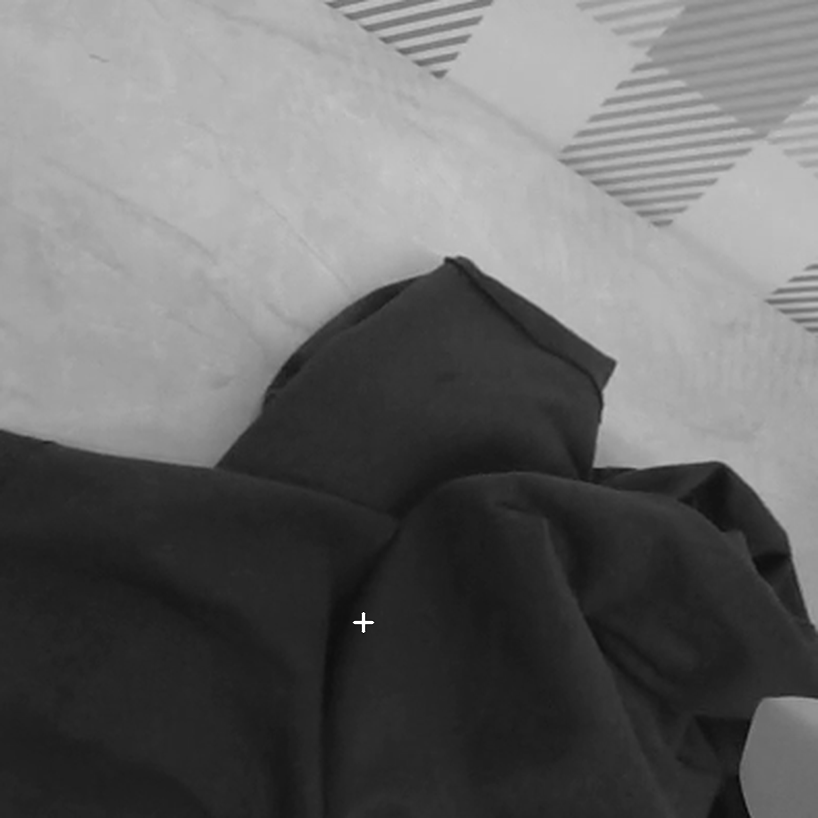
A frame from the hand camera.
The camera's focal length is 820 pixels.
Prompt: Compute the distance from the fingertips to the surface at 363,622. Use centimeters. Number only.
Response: 16.2

